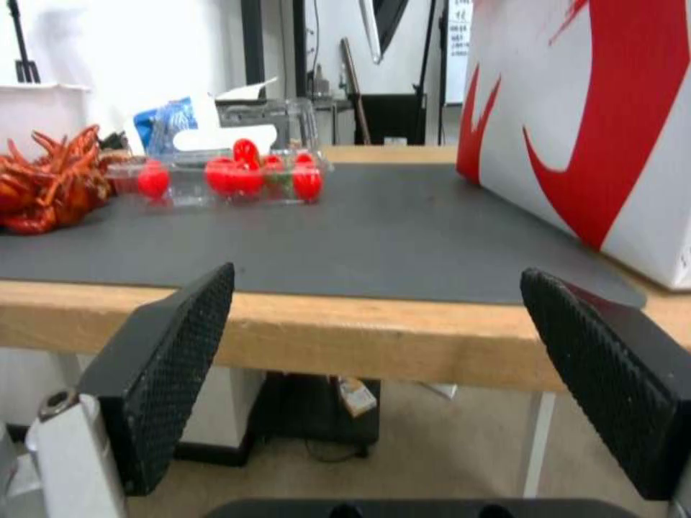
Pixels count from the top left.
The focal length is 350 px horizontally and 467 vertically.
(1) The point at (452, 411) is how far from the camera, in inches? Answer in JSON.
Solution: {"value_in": 51.0}
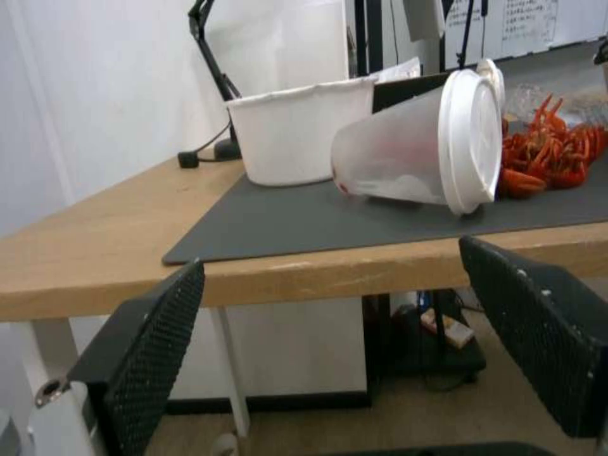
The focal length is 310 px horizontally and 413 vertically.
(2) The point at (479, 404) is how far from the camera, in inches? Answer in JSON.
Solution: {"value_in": 41.2}
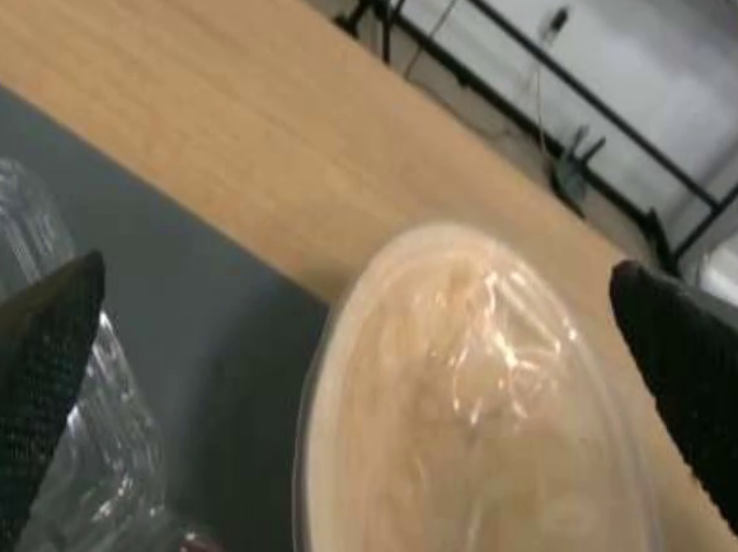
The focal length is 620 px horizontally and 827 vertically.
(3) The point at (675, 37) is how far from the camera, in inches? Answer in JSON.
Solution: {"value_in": 99.1}
